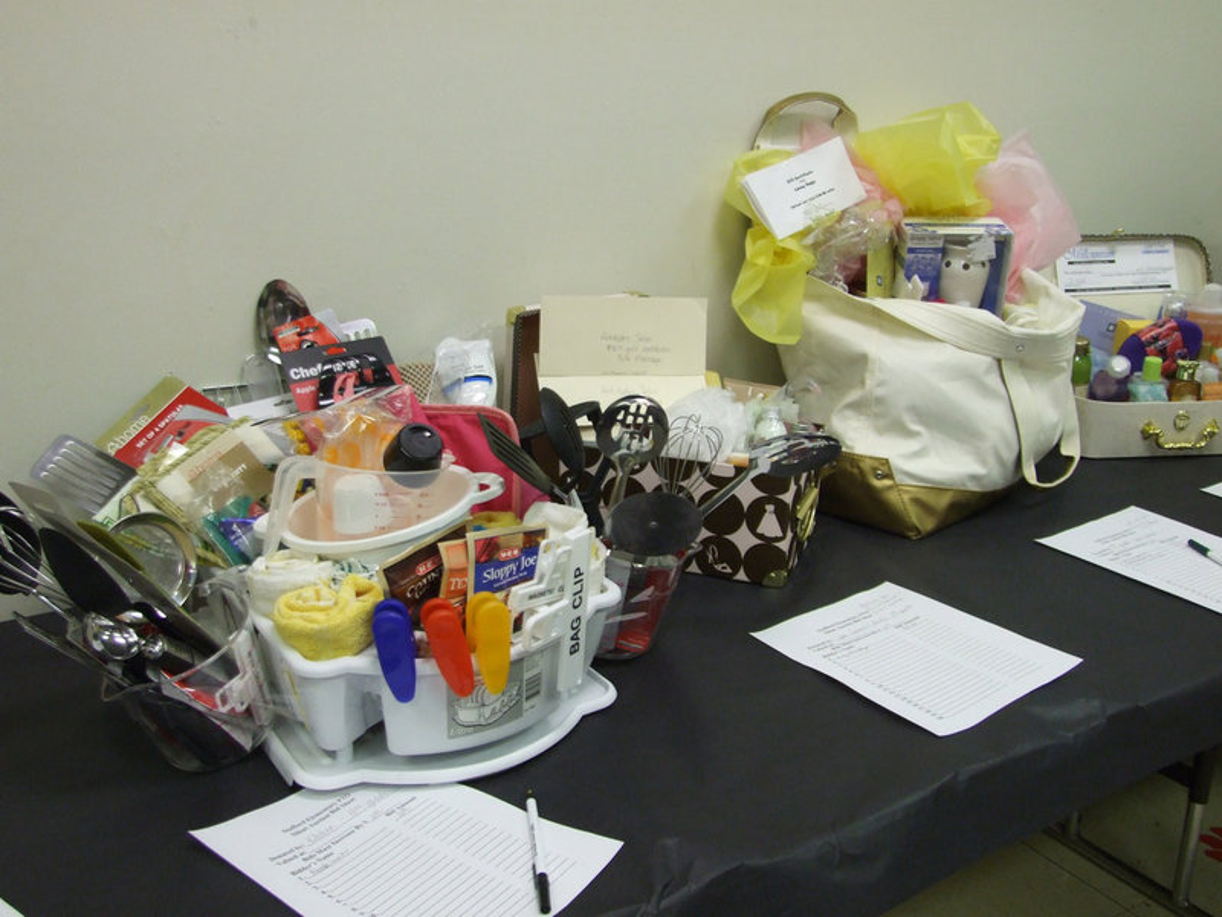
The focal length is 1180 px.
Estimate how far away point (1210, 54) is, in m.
2.024
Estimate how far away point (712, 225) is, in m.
1.578
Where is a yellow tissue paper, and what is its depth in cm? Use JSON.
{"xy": [767, 263], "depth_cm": 148.5}
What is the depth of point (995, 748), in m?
1.061
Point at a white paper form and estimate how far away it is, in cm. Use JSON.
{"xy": [918, 656], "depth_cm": 117.3}
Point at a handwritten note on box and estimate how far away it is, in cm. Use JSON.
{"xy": [622, 347], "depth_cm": 137.9}
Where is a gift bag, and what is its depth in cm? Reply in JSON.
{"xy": [935, 402], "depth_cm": 138.9}
